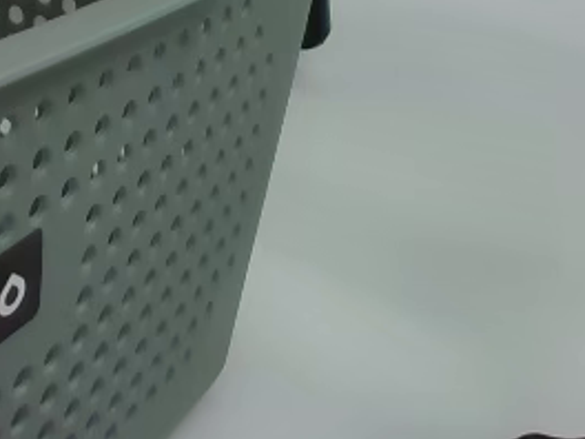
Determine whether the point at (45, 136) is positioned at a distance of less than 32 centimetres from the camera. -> yep
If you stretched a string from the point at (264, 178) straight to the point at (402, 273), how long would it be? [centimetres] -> approx 13.1 centimetres
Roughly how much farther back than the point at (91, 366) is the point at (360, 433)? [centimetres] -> It's 10.2 centimetres deeper.
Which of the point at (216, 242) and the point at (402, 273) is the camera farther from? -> The point at (402, 273), I'd say.
